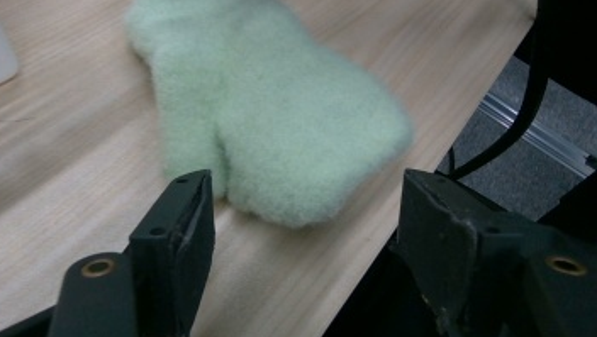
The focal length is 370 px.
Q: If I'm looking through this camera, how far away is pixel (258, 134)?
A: ~11.2 cm
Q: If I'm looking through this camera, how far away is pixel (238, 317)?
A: ~10.9 cm
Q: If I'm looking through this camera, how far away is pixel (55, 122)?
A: ~12.4 cm
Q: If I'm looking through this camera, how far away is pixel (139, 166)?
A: ~12.4 cm
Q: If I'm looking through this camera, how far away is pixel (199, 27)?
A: ~11.6 cm
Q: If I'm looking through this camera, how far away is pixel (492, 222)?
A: ~7.2 cm
